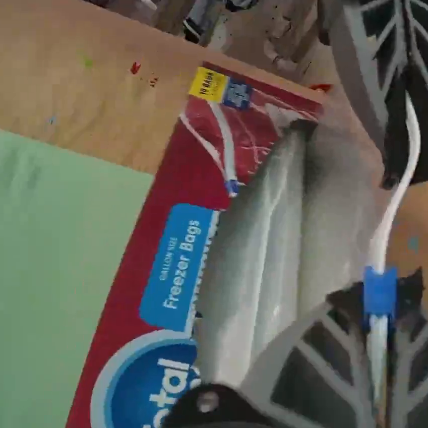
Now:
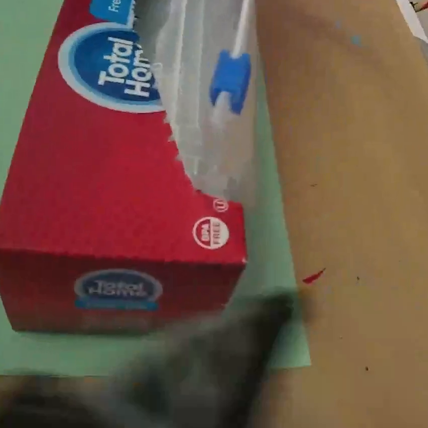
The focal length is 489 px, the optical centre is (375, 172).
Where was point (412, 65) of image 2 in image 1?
out of view
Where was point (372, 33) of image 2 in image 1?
out of view
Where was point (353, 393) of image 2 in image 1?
out of view
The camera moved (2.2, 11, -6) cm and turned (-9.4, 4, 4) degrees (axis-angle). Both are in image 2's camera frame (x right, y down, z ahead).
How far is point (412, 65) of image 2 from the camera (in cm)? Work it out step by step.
Same point in image 1: out of view, so can't triangulate
Depth by eye ~ 46.8 cm
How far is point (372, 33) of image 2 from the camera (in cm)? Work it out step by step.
Same point in image 1: out of view, so can't triangulate
Depth by eye ~ 46.9 cm
